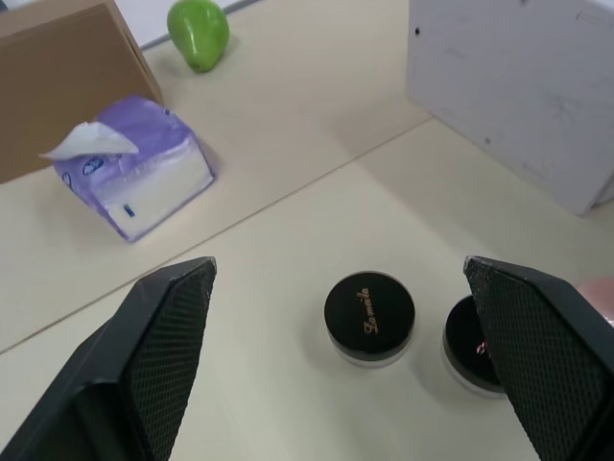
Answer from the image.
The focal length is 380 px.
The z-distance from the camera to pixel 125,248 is 32 centimeters.
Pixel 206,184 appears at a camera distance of 34 centimeters.
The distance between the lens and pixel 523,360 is 7 centimeters.
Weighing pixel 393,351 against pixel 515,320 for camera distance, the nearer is pixel 515,320.
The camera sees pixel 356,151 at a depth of 34 centimeters.
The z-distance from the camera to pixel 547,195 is 27 centimeters.
